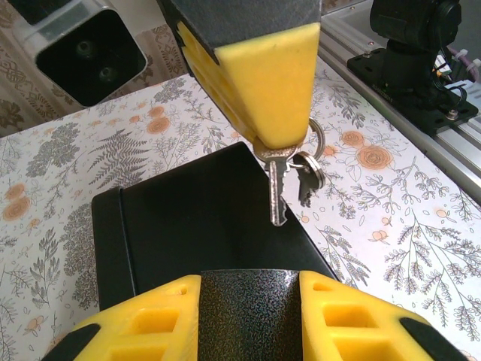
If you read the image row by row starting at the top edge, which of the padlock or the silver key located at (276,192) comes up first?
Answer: the silver key
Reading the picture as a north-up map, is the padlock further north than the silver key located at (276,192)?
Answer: no
